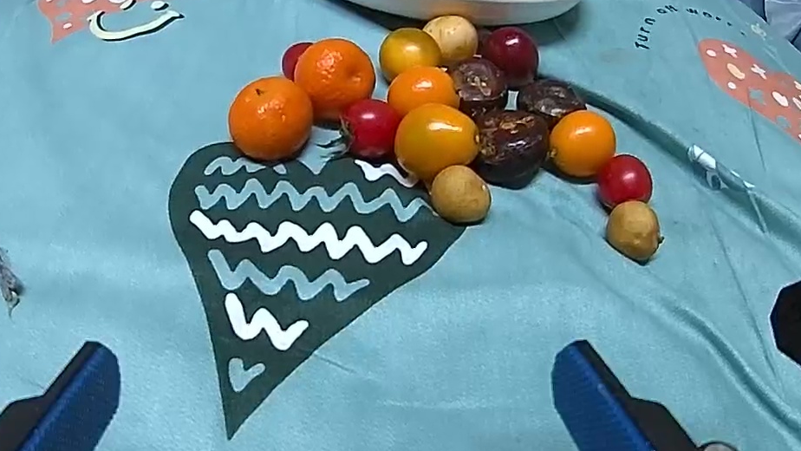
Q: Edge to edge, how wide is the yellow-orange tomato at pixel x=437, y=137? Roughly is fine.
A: 40 mm
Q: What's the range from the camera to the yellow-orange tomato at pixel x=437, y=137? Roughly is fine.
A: 244 mm
